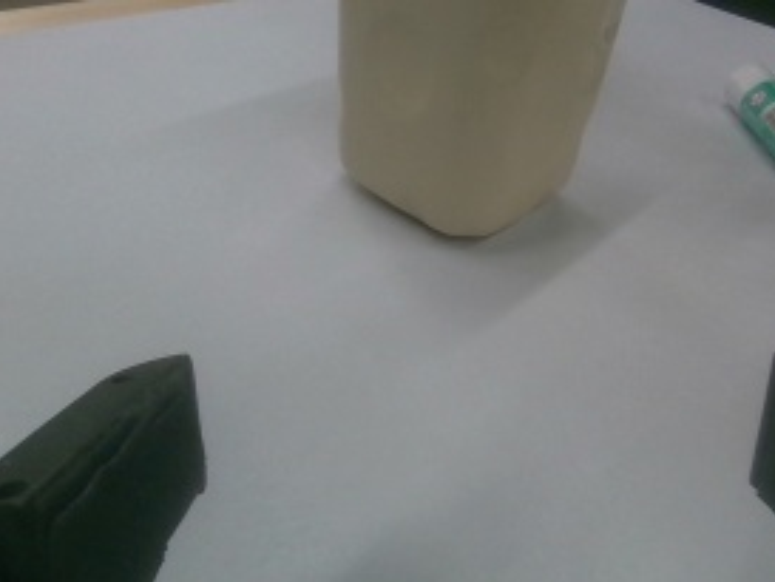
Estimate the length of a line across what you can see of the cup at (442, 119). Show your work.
Actual size ≈ 9.3 cm
Edges: (342, 119), (586, 119)
Size in the image = 586 − 342 = 244 px
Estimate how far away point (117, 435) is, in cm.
6.9
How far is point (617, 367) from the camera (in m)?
0.204
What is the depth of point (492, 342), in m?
0.207
